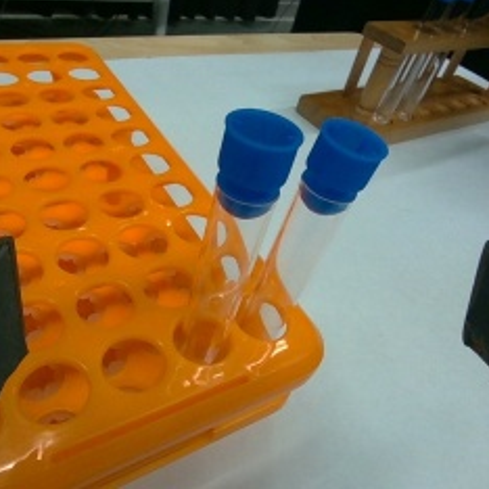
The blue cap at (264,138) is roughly fourteen millimetres across.
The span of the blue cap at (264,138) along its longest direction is twenty-three millimetres.
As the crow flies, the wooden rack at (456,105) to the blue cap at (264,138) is four hundred eighteen millimetres.
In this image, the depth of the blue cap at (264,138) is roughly ninety millimetres.
